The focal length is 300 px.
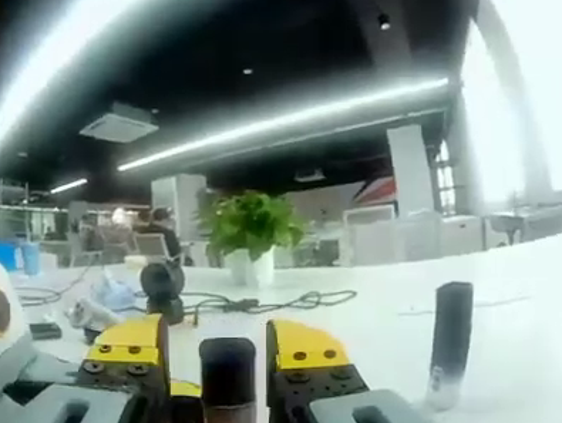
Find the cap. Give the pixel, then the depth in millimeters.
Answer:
[228, 373], 110 millimeters

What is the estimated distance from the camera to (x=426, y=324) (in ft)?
1.480

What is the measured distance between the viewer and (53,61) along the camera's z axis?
196.1 cm

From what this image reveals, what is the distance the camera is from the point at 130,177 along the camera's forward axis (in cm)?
471.2

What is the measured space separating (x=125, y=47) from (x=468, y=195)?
4731 millimetres

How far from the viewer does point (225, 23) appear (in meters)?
2.182

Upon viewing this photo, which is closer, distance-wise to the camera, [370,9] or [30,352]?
[30,352]

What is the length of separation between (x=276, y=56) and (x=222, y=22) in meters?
0.745

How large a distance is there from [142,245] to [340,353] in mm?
3447

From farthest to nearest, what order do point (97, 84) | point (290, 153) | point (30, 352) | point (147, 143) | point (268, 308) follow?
point (290, 153), point (147, 143), point (97, 84), point (268, 308), point (30, 352)

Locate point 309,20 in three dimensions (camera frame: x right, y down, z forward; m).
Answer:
(0.317, -1.658, 2.274)

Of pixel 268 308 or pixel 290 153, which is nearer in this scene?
pixel 268 308

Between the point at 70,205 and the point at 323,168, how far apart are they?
445.4 cm

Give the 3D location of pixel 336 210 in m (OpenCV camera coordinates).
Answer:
(0.953, -0.012, 5.107)

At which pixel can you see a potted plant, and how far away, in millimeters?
(251, 224), 904 millimeters

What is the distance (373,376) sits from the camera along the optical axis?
32.5 cm

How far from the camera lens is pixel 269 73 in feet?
9.895

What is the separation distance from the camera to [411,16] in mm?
2221

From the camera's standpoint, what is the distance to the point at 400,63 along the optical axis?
2.998 metres
